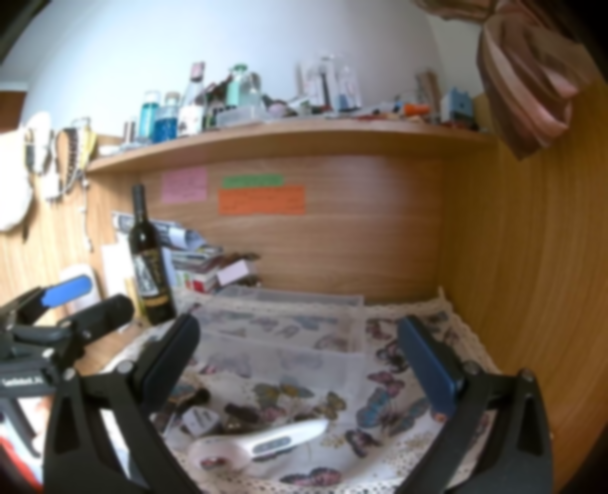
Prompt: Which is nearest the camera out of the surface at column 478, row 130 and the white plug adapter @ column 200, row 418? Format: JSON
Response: {"estimate": "white plug adapter @ column 200, row 418"}

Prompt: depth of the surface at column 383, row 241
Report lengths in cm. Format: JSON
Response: {"estimate_cm": 49.6}

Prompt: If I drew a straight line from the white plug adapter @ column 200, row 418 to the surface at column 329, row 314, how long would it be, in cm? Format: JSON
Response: {"estimate_cm": 32.7}

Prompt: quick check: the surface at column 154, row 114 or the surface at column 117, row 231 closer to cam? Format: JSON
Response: {"estimate": "surface at column 154, row 114"}

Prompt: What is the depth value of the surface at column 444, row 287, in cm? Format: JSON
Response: {"estimate_cm": 42.7}

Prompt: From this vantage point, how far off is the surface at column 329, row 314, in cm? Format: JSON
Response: {"estimate_cm": 46.4}

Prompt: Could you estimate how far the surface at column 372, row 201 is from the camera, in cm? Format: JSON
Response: {"estimate_cm": 47.8}

